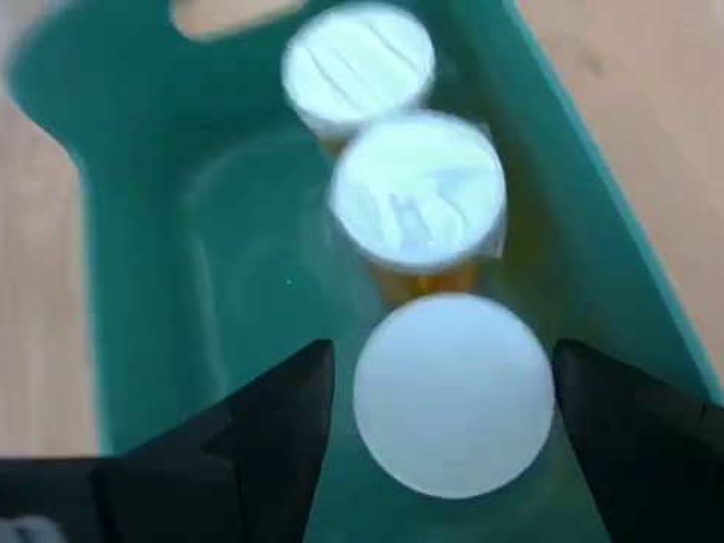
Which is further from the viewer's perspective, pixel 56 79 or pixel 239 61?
pixel 239 61

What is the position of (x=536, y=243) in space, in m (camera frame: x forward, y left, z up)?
(0.140, -0.051, 0.008)

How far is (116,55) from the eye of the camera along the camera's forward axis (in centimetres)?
16.7

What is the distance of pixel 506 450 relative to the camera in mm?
100

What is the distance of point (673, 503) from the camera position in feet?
0.209

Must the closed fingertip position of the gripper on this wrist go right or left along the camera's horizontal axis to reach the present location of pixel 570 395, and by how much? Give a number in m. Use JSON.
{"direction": "right", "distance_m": 0.023}

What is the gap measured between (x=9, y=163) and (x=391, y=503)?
0.790ft

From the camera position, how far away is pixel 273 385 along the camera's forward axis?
0.081 metres

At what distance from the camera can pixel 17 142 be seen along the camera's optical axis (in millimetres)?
254

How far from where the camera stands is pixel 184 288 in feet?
0.646

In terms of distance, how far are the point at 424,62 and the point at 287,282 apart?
0.100 meters

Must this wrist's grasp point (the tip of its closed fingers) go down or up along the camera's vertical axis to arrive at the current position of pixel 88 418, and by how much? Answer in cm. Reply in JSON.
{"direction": "down", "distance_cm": 3.8}

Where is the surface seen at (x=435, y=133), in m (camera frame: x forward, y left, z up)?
(0.130, -0.020, 0.037)

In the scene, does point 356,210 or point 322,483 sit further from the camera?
point 322,483

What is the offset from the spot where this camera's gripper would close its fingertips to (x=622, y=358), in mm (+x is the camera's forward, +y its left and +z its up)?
(4, -44, -2)

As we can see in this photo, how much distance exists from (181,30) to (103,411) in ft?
0.420

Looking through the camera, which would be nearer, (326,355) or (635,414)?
(635,414)

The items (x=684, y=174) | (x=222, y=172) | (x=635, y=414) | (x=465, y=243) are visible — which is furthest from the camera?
(x=222, y=172)

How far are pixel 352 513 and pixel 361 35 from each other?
6.05 inches

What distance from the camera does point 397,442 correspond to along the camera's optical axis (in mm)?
105

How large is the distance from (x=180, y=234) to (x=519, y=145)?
141 mm

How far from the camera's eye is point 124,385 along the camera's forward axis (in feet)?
0.487

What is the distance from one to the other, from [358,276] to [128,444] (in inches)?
3.74

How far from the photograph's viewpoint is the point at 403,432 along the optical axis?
0.105m

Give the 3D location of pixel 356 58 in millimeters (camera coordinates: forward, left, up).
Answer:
(145, 1, 63)

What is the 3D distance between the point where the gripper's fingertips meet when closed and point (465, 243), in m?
0.029

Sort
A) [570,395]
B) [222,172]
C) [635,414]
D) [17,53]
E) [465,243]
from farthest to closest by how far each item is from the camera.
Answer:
1. [222,172]
2. [17,53]
3. [465,243]
4. [570,395]
5. [635,414]
